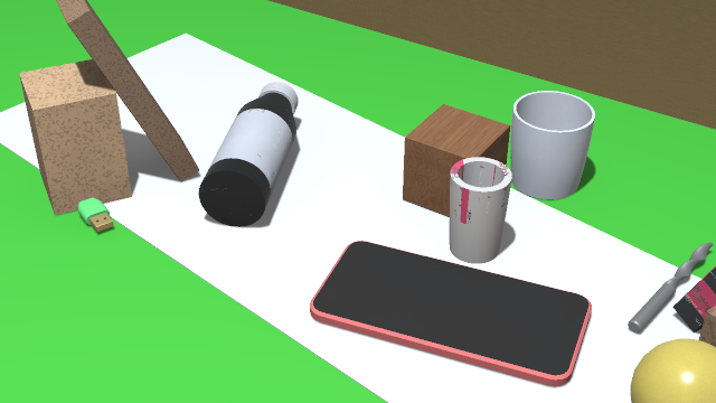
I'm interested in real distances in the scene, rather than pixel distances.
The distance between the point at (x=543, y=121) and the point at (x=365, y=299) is 212 mm.
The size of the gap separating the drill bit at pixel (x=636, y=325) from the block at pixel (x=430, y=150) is 131 mm.
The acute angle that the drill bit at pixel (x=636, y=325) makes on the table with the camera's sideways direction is 50 degrees.
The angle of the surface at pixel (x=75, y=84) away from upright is 90 degrees.
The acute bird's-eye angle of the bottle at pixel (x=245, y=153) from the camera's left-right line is 80 degrees.
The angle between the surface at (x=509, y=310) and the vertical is 90 degrees.
